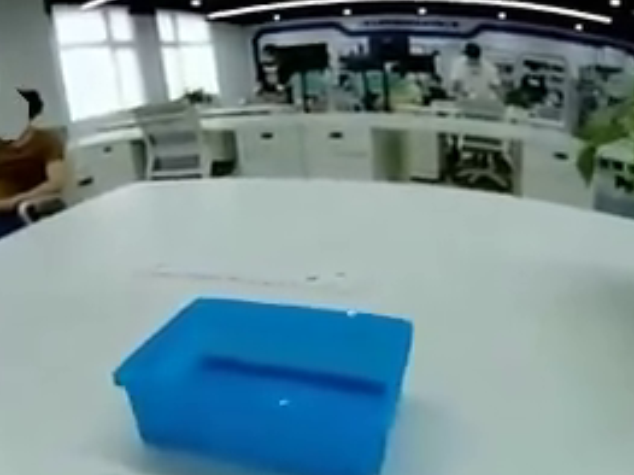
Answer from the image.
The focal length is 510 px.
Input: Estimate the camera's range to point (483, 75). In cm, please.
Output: ~454.5 cm.
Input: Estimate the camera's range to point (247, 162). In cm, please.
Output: ~280.6 cm.
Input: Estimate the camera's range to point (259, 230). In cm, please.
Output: ~74.0 cm.
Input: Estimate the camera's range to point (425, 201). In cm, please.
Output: ~89.5 cm.
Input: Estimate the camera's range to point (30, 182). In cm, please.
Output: ~199.3 cm.
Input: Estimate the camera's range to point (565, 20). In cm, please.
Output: ~482.9 cm.
